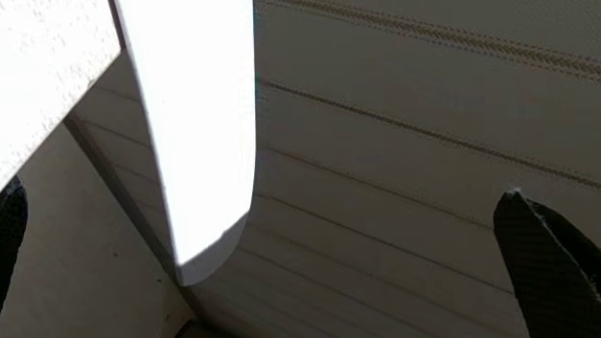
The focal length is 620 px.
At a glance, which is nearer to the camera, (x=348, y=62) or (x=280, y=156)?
(x=348, y=62)

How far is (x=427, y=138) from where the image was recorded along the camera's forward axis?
597mm

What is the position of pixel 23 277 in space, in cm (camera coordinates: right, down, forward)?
(-51.4, 19.8, 107.6)

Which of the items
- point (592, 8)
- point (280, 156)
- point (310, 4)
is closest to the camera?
point (592, 8)

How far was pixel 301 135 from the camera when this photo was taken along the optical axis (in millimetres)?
697

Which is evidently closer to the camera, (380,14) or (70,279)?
(380,14)

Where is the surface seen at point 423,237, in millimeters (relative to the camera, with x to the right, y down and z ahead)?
(137, 79, 732)

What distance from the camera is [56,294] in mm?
1163

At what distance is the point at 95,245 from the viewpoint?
1.215 meters

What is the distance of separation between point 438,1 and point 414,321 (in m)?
0.546

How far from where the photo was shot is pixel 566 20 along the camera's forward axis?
0.442 metres

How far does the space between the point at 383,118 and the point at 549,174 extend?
15.0 centimetres

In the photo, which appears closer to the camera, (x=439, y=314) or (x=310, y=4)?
(x=310, y=4)

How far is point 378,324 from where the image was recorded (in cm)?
98.2

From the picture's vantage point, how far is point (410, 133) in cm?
60.3

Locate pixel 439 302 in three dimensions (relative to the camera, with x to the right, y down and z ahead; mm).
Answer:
(177, 173, 825)

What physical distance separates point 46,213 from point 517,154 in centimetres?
83.4

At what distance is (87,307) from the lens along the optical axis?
4.123 ft

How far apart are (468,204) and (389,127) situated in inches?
4.51

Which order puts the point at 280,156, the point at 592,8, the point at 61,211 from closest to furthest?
1. the point at 592,8
2. the point at 280,156
3. the point at 61,211

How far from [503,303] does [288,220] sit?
29.4 centimetres

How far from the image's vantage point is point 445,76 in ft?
1.737

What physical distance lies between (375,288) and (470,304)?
146mm
